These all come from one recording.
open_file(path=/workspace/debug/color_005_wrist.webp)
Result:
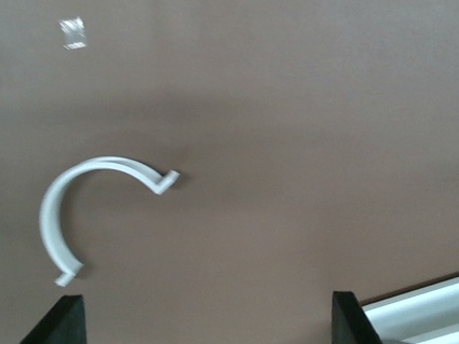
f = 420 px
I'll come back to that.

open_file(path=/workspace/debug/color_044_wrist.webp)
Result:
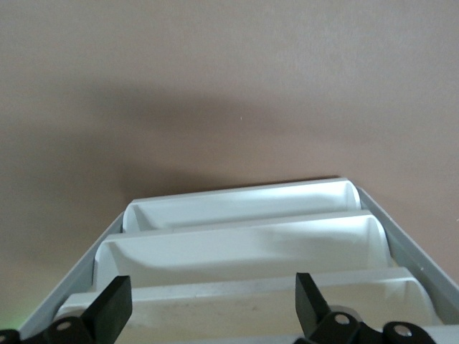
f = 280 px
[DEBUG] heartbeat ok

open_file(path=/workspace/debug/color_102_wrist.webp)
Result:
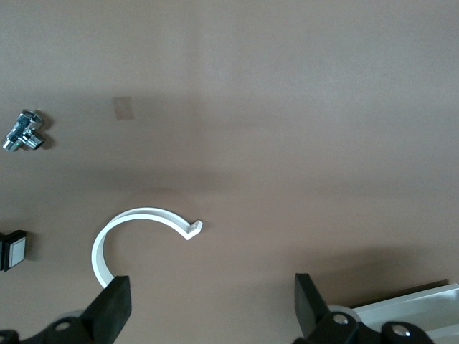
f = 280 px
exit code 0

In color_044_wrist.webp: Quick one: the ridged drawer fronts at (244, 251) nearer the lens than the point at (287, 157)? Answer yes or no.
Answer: Yes.
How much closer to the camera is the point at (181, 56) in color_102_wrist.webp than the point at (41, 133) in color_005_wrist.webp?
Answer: 136 mm.
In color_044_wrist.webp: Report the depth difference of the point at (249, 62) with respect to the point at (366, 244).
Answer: 36 mm.
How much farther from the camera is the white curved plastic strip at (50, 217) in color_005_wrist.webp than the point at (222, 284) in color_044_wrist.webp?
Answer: 303 mm.
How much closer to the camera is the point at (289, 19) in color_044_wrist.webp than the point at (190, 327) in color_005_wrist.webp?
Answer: 280 mm.
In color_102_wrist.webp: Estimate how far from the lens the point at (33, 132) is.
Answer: 360 mm.
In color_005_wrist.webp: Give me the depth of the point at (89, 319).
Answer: 549 mm.
